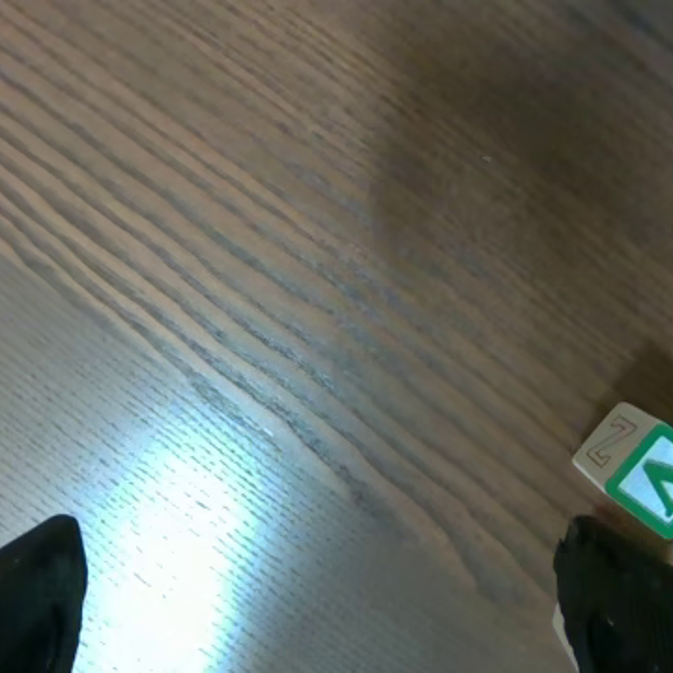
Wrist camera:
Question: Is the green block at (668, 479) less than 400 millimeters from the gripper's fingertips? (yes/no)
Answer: yes

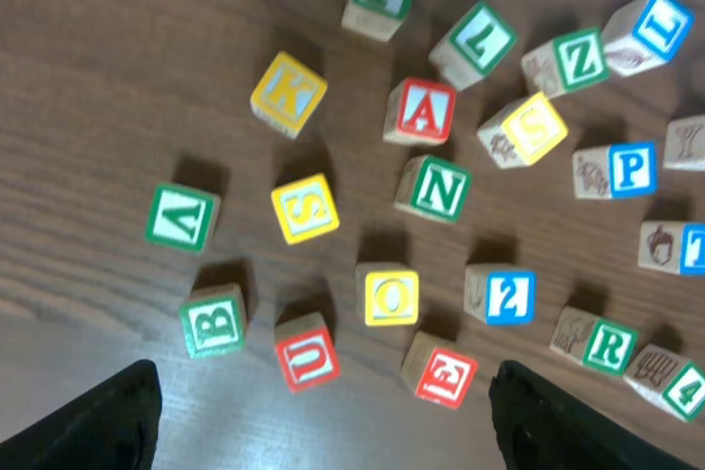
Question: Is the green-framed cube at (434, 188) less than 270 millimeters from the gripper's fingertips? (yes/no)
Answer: yes

